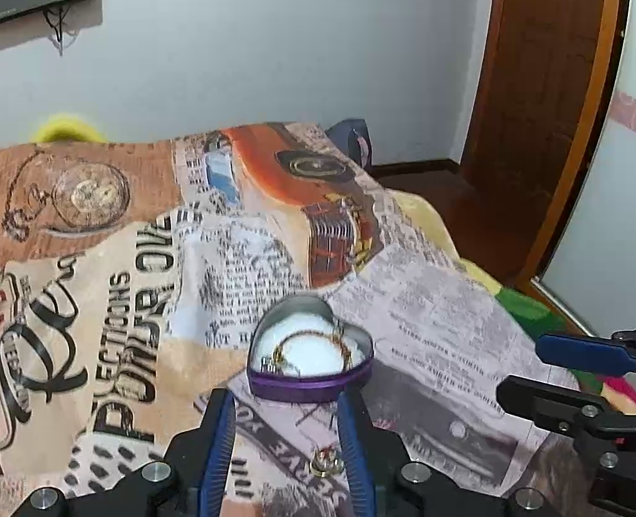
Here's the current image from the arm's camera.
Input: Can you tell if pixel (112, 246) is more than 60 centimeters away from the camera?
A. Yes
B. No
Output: B.
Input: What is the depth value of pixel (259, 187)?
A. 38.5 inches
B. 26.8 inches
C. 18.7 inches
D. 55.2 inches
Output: B.
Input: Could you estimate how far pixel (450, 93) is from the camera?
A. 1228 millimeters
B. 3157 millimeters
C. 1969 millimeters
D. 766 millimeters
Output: C.
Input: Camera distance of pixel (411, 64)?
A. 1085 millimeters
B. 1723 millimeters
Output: B.
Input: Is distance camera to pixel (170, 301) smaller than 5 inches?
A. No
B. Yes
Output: A.
